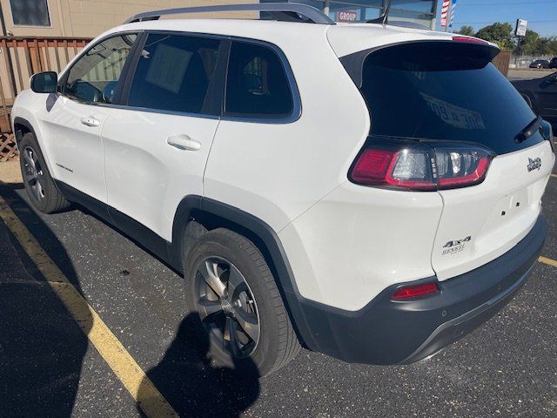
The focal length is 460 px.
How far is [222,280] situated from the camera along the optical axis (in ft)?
8.43

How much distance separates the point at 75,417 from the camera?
223 centimetres

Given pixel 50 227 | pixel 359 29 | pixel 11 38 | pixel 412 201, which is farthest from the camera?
pixel 11 38

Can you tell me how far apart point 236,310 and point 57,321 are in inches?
51.4

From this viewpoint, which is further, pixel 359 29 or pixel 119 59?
pixel 119 59

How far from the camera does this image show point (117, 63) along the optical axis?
348cm

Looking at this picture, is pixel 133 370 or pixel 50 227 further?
pixel 50 227

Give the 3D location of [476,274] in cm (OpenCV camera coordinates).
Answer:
(87, 29, 203)

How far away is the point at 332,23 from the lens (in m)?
2.25

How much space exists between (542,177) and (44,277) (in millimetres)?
3405

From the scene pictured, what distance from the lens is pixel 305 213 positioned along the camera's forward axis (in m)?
1.94

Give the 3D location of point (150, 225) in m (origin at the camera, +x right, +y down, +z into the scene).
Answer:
(-0.82, 0.10, 2.95)

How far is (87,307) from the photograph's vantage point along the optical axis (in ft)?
10.3

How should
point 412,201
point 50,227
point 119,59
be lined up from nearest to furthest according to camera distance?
point 412,201 < point 119,59 < point 50,227

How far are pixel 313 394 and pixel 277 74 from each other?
1649 millimetres

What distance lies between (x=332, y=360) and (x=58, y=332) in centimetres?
169

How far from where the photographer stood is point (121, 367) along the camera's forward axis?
2.57 meters

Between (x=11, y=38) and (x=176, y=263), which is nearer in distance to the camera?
(x=176, y=263)

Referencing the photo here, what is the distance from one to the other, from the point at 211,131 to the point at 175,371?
4.37 ft

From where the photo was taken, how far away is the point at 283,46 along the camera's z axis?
7.16 feet

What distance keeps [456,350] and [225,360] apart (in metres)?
1.39

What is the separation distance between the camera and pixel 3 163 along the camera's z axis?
663 cm

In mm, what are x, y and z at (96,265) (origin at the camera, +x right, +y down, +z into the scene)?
(-1466, 451, 3719)
